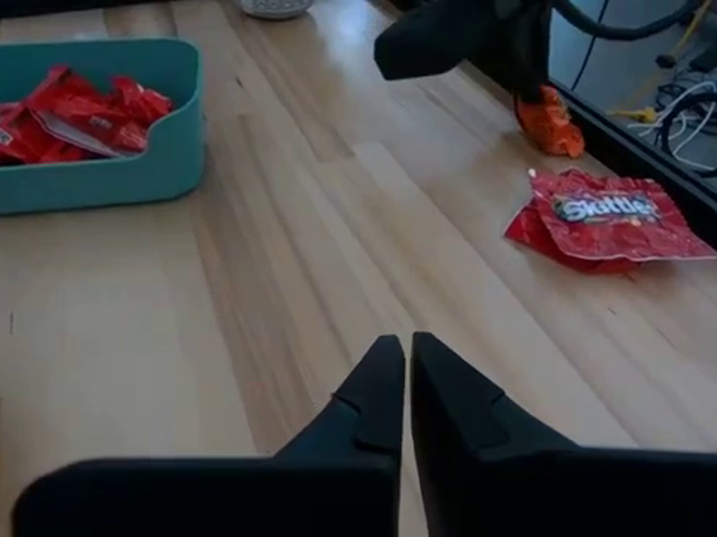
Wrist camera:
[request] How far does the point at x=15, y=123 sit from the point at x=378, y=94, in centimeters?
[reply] 25.1 centimeters.
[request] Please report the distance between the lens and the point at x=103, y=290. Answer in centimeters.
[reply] 24.1 centimeters.
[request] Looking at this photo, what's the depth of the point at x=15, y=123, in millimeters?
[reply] 253 millimeters.
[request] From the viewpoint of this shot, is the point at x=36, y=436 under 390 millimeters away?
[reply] Yes.
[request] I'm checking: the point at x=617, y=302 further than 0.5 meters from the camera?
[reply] No.
